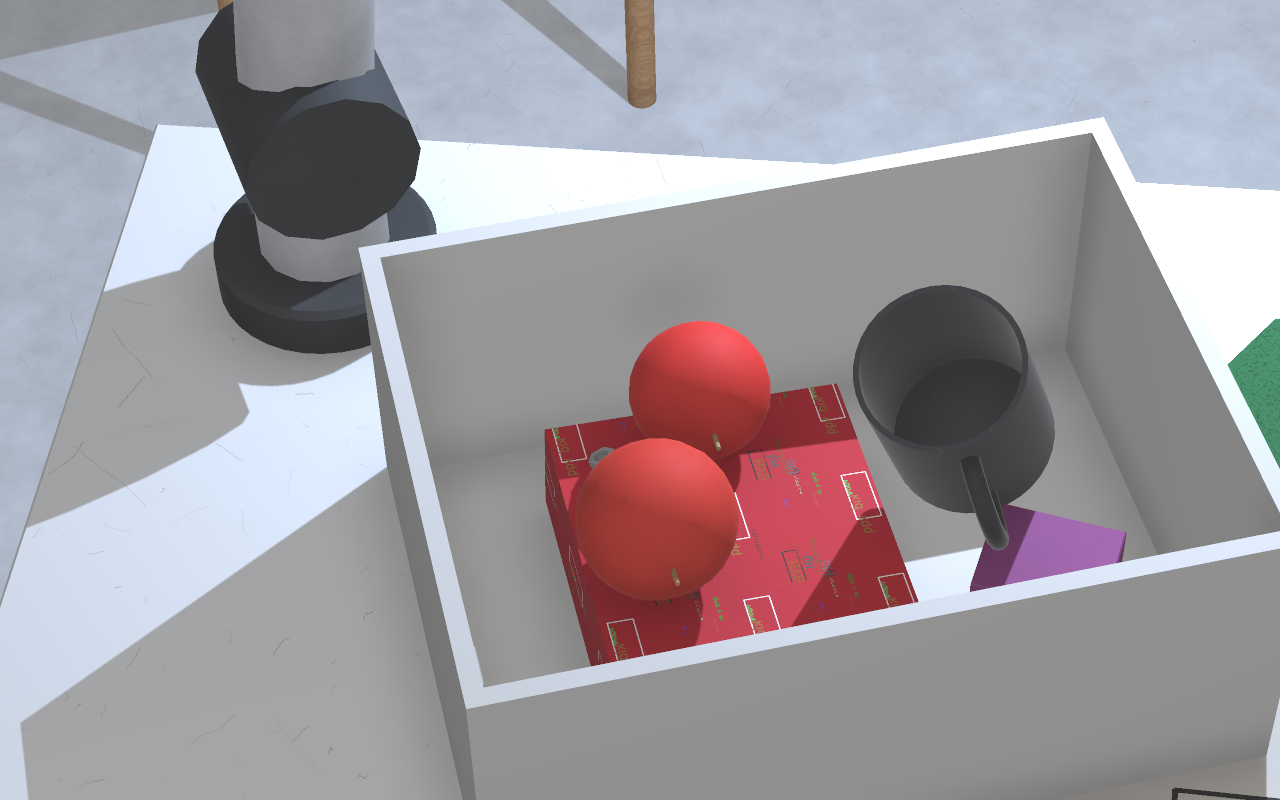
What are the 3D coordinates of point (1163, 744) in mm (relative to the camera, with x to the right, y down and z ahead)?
(259, 171, 1457)

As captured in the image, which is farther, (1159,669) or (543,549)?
(543,549)

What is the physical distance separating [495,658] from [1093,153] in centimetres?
41.2

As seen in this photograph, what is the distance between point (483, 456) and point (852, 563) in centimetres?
24.0

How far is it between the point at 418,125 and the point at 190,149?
1060 mm

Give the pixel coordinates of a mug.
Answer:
[952, 395]

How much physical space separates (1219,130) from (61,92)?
1.133 meters

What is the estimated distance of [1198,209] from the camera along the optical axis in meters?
1.754

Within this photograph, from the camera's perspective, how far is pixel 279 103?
1.572 metres

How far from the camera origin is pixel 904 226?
1.570 metres

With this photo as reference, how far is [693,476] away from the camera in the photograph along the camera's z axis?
1434 mm

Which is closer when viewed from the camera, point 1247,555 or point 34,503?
point 1247,555

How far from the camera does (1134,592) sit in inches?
53.44

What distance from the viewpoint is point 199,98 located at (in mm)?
2896

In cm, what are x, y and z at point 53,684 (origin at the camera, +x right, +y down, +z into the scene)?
(-30.6, 14.8, 153.5)

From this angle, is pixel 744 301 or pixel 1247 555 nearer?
pixel 1247 555

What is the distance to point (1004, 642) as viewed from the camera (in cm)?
136.3

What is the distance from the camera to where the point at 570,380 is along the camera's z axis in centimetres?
159.9
